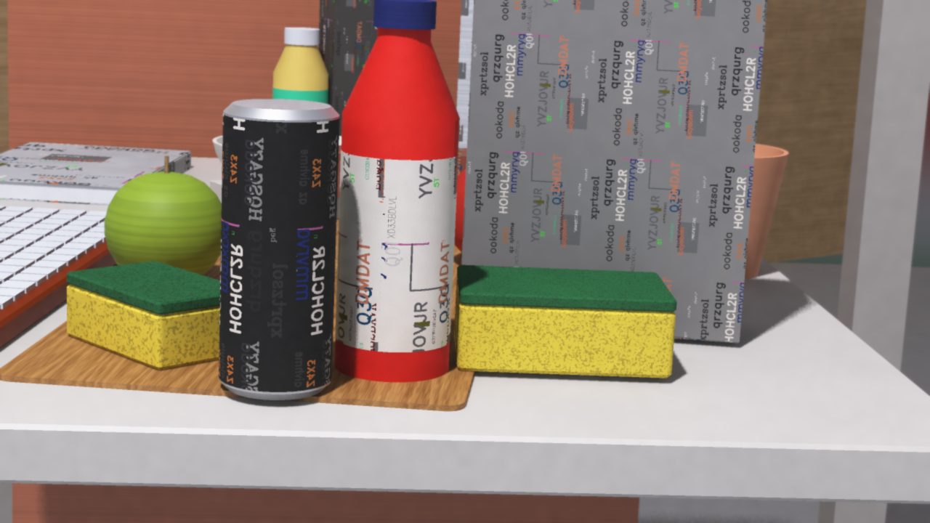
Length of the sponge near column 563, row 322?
roughly 109 millimetres
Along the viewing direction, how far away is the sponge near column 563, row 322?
roughly 815 millimetres
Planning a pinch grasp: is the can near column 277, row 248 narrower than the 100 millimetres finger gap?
yes
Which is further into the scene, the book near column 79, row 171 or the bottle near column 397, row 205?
the book
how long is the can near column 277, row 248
roughly 137 millimetres
